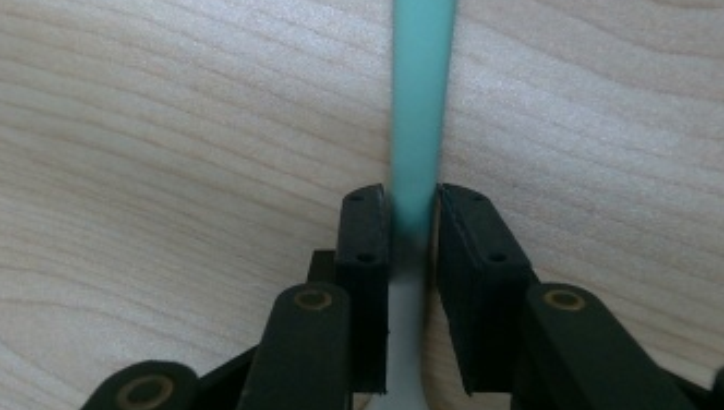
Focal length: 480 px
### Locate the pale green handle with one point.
(424, 64)

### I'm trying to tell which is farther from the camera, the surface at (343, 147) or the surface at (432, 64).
The surface at (343, 147)

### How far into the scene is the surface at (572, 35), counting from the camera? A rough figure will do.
10 centimetres

